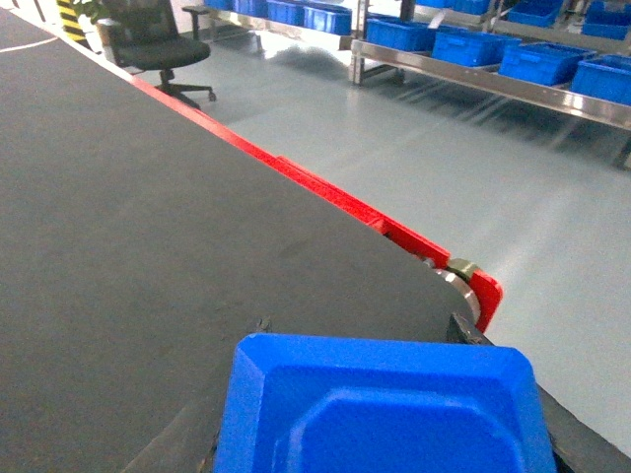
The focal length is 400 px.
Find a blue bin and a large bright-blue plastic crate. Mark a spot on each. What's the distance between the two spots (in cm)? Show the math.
Blue bin: at (539, 63), depth ≈ 227.4 cm
Large bright-blue plastic crate: at (322, 404), depth ≈ 5.8 cm
Difference across the image ≈ 163.5 cm
Depth difference = 227.4 - 5.8 = 221.6 cm
Distance = √(difference across the image² + depth difference²) = √(163.5² + 221.6²) = 275.4 cm
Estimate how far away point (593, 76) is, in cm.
211.5
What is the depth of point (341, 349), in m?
0.066
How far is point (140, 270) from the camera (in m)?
0.446
